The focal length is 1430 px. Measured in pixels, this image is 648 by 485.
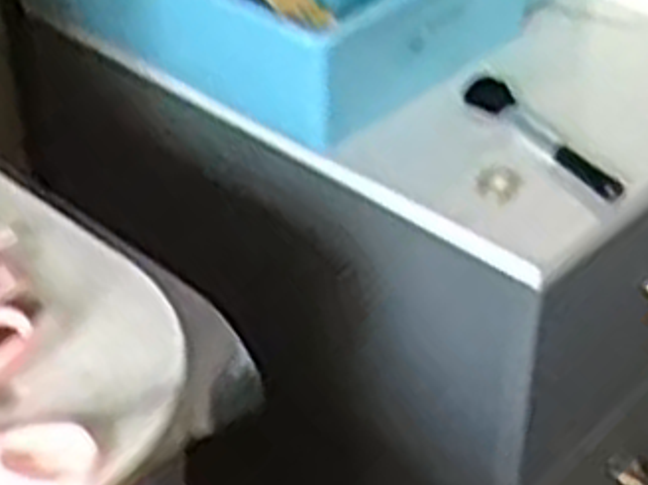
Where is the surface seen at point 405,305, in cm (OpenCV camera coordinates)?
(4.5, 3.5, 79.0)

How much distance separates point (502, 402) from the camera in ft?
2.47

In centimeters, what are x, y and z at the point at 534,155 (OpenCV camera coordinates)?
(11.3, -4.7, 76.7)

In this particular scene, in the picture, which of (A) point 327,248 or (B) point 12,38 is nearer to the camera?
(A) point 327,248

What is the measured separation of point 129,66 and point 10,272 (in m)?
0.29

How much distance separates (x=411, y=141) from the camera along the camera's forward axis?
30.68 inches

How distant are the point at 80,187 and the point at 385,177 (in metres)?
0.29

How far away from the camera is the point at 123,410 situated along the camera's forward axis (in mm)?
546

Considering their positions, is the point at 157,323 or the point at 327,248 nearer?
the point at 157,323

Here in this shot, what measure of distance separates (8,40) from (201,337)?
433 millimetres

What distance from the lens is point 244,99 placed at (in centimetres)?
79.3

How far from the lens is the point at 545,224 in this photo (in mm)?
732

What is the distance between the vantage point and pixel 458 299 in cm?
74.3

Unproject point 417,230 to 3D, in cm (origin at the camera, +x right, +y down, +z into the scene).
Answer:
(4.8, -0.6, 74.1)

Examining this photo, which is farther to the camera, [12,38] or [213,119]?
[12,38]

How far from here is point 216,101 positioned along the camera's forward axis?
2.680ft

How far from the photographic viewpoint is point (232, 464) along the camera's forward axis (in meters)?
1.12

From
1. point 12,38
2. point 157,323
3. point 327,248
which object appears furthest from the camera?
point 12,38

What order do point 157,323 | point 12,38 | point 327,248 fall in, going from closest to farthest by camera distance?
point 157,323, point 327,248, point 12,38

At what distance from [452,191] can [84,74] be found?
11.99 inches

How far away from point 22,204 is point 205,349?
0.429 ft

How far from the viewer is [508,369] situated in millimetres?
740

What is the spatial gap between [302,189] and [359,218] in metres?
0.04
